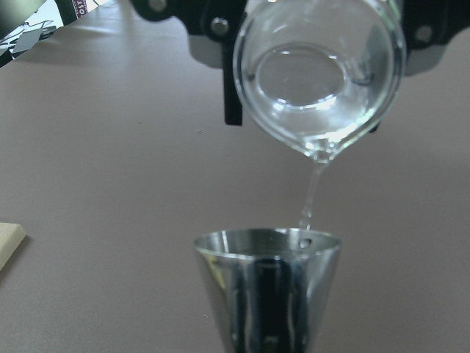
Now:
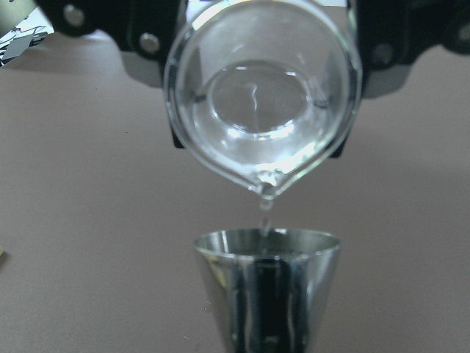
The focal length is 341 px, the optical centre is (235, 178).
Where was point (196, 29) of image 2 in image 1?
moved
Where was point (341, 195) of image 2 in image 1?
[352, 183]
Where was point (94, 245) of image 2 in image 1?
[113, 229]
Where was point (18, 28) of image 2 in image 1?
[27, 22]
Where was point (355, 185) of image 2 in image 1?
[366, 173]
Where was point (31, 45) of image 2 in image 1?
[40, 38]
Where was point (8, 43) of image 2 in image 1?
[17, 37]
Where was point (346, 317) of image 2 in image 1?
[359, 297]
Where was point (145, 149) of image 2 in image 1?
[159, 139]
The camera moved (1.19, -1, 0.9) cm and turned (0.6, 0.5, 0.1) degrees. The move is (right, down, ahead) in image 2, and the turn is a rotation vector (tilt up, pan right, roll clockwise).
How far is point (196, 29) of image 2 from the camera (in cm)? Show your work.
Same point in image 1: it moved, so can't triangulate
Depth by eye ≈ 10.0 cm
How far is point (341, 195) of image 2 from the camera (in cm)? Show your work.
Same point in image 1: (352, 183)
Lens distortion: small
Corrected for the turn = (352, 183) rotated by (-0.6, -0.5, -0.1) degrees = (349, 186)
Disparity in y = 186 - 195 = -9 px, too small to triangulate
Depth by eye ≈ 40.0 cm
